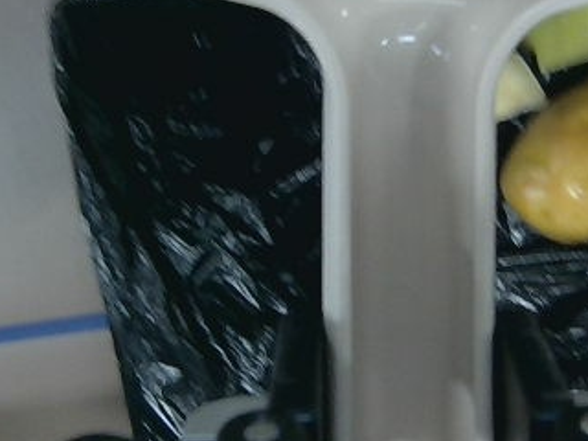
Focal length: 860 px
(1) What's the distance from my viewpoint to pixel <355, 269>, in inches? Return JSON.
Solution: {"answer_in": 6.0}
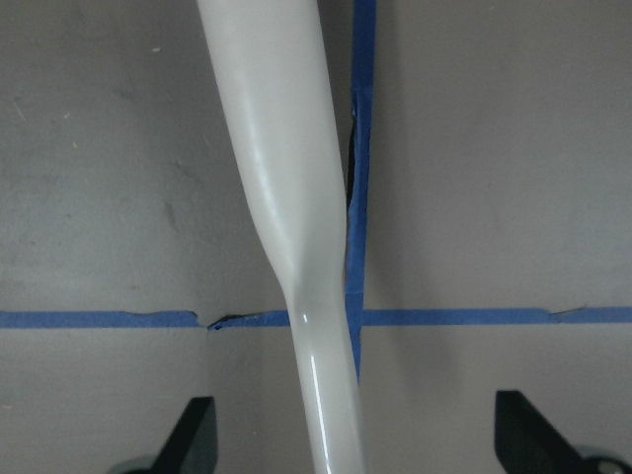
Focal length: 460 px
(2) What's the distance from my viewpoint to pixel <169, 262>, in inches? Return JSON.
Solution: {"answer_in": 9.3}
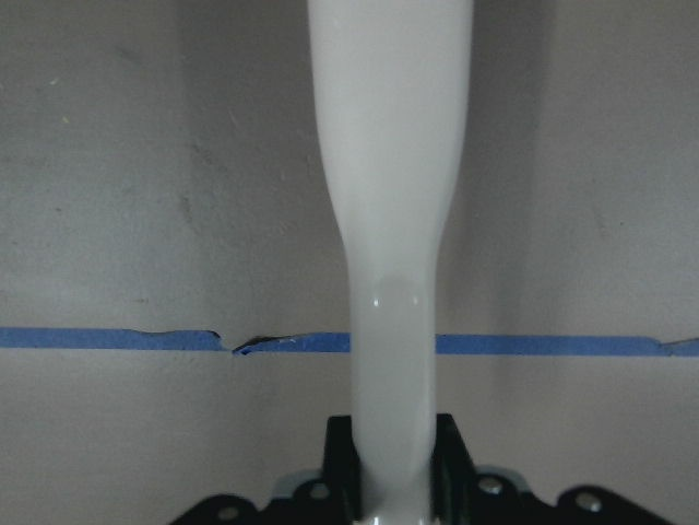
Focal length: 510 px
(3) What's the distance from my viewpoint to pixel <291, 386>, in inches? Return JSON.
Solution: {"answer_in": 9.0}
